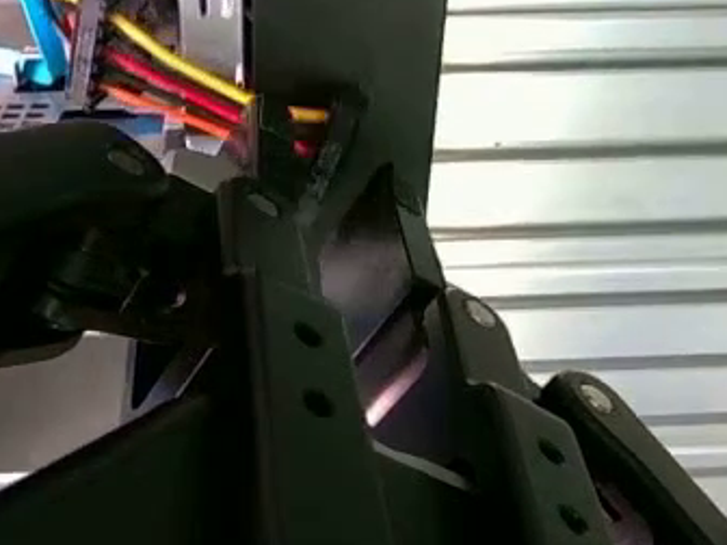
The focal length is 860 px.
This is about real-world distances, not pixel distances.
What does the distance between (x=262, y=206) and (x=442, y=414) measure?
1.48 inches

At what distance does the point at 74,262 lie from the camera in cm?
10.2

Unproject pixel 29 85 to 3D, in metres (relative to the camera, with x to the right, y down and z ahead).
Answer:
(-0.094, -0.053, 0.230)

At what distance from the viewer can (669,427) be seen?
47.9cm

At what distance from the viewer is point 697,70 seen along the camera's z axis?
36.4cm

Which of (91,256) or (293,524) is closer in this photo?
(293,524)

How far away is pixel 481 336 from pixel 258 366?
0.046m

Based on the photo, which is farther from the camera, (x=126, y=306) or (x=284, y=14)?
(x=284, y=14)

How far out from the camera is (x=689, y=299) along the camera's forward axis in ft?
1.418

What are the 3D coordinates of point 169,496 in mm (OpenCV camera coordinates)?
(-17, 20, 74)

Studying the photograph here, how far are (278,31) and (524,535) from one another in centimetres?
10.2

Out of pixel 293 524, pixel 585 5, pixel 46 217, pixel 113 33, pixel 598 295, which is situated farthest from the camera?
pixel 598 295

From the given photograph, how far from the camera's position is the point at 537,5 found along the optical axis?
0.339m

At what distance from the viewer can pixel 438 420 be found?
0.362ft

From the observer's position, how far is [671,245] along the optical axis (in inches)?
16.28

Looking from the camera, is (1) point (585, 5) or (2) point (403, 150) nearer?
(2) point (403, 150)

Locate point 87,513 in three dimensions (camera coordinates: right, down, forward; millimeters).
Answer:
(-22, 20, 68)

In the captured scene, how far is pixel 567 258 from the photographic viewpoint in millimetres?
410

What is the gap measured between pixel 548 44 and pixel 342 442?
29.7cm

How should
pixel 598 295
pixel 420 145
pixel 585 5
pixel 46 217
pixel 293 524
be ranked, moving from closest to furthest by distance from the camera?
pixel 293 524, pixel 46 217, pixel 420 145, pixel 585 5, pixel 598 295

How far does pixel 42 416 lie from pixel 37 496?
0.193m

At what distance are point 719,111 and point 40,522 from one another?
367 mm

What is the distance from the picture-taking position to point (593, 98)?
365mm
